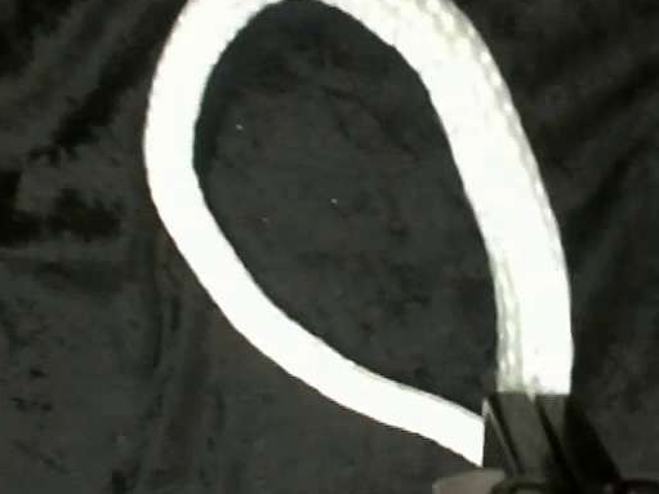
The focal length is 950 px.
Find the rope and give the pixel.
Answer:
[521,205]

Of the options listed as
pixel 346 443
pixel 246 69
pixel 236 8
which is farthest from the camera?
pixel 346 443

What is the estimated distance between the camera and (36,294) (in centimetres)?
31.5

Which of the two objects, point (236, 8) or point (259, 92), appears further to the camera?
point (259, 92)

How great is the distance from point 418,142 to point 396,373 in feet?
0.243

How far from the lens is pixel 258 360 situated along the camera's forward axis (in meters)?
0.307

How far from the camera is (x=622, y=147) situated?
275mm

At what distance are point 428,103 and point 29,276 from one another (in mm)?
141

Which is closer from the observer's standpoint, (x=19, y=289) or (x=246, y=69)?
(x=246, y=69)

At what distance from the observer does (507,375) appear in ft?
0.563

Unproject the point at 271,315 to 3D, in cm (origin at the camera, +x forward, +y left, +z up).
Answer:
(29.8, 1.8, -2.2)

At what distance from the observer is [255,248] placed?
299mm

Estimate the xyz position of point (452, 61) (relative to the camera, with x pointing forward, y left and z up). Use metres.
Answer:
(0.164, -0.021, 0.031)

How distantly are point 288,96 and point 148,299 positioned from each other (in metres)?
0.080

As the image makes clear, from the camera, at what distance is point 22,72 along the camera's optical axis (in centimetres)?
29.8

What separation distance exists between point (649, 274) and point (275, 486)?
141 mm

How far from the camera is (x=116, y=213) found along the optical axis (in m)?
0.303

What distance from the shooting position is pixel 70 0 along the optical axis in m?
0.290
